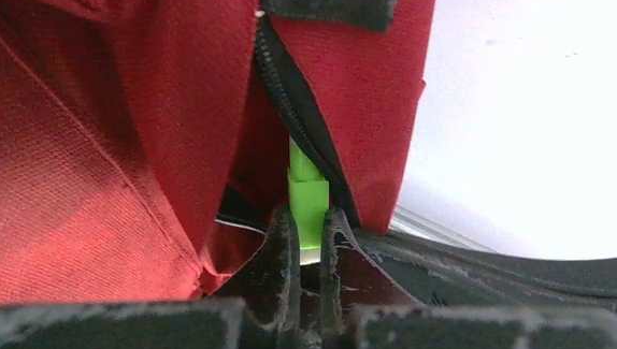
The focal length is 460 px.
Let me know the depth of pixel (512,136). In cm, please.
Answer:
54.9 cm
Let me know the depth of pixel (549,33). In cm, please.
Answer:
44.3 cm
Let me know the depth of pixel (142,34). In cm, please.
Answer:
9.9 cm
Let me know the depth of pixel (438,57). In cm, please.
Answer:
51.7 cm
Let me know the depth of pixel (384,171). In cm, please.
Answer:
14.6 cm
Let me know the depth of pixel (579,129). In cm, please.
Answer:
50.3 cm
